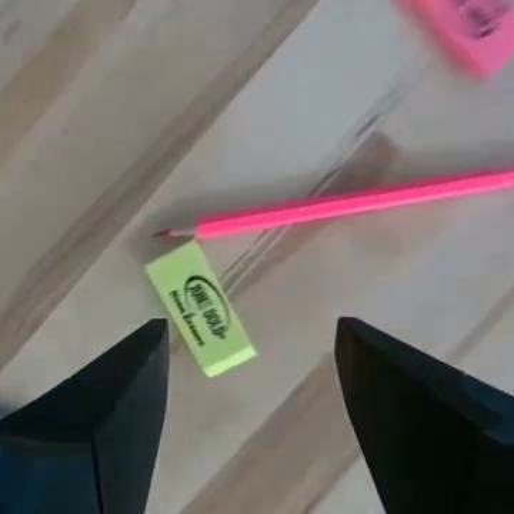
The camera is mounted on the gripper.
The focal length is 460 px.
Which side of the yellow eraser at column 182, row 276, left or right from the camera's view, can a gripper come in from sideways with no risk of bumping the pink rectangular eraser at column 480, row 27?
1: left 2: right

1

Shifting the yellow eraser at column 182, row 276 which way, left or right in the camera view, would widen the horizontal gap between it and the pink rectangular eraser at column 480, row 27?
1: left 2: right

1

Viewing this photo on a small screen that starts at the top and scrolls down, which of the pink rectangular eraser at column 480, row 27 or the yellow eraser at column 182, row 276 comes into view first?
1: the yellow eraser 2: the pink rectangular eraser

2

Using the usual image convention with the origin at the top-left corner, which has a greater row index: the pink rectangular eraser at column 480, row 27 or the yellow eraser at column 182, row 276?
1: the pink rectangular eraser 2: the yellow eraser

2

